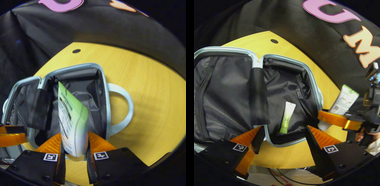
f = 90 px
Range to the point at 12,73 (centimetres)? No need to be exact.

58

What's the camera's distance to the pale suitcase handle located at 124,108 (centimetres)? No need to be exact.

26

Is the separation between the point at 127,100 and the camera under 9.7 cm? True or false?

False.

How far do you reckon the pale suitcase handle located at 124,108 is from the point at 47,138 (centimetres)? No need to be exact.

29

